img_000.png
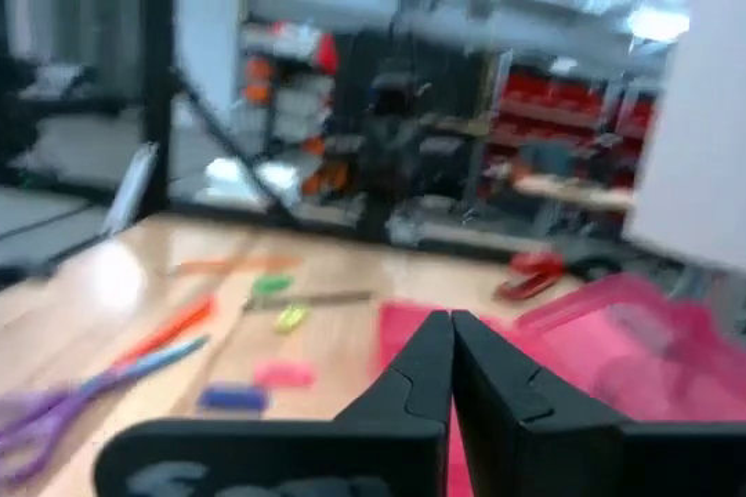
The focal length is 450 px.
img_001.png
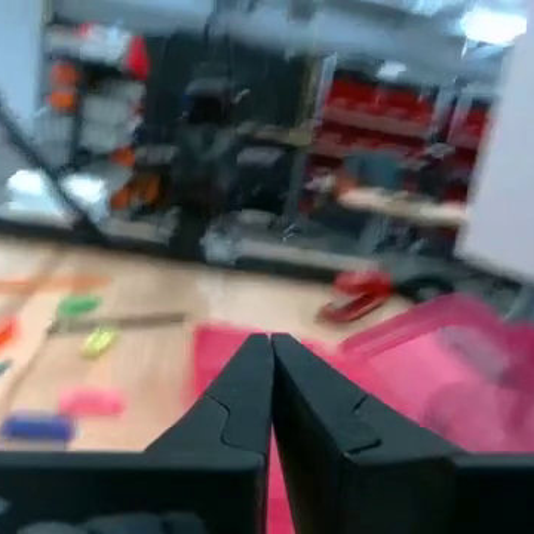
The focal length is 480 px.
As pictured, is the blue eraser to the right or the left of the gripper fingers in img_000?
left
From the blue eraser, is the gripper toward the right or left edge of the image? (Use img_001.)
right
